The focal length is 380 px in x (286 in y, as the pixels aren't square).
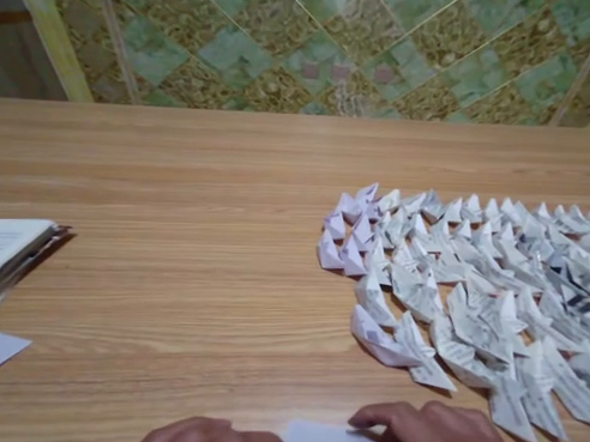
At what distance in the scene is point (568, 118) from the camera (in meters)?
2.167

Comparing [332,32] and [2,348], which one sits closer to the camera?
[2,348]

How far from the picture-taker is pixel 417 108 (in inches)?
85.37

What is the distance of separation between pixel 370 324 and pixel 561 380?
6.24 inches

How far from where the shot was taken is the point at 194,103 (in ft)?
7.234

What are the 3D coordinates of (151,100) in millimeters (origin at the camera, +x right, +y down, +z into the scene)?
(-780, -880, 2271)

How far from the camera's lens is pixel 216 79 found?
2.170 metres

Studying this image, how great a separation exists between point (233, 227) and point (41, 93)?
2307mm

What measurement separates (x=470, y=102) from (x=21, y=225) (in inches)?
92.69

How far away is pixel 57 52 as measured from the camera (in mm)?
2137

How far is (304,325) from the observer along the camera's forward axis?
13.13 inches

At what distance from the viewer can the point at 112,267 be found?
1.339 feet

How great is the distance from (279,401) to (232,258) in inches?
7.91

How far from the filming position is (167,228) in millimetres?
473

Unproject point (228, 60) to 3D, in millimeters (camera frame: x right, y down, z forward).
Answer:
(-329, -1091, 2081)

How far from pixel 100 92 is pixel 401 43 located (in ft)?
5.504

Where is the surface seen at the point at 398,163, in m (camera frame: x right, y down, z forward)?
(0.196, -0.143, 0.702)

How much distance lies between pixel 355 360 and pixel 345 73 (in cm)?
213.1

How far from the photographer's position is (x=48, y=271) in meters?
0.408
